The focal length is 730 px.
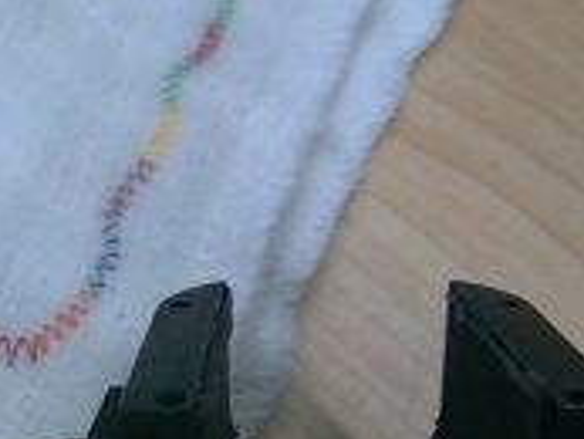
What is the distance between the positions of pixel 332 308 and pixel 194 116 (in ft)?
0.158

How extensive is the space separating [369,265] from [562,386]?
0.229 ft

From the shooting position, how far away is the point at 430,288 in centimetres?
13.9

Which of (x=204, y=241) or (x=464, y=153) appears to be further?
(x=464, y=153)

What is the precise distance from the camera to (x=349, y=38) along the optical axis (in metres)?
0.167

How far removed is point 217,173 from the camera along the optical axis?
0.472 ft

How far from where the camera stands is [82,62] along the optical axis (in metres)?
0.147

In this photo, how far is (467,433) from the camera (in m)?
0.088

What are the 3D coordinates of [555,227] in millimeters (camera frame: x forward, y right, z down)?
(151, 54, 2)

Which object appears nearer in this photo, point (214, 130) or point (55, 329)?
point (55, 329)

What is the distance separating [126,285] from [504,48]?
0.344 feet

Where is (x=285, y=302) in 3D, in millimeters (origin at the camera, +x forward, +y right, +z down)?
(133, -1, 15)

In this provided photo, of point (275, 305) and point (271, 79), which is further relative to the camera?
point (271, 79)

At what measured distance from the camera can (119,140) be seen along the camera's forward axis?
0.141 metres

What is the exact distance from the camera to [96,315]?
0.385 ft

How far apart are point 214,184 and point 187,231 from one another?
0.040 ft

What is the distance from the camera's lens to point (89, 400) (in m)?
0.102

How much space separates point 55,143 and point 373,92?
0.067 m

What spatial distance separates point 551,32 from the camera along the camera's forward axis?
17.9 centimetres

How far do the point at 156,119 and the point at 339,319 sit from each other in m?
0.053

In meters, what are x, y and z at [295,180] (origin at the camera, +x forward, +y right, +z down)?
(0.147, 0.001, -0.007)
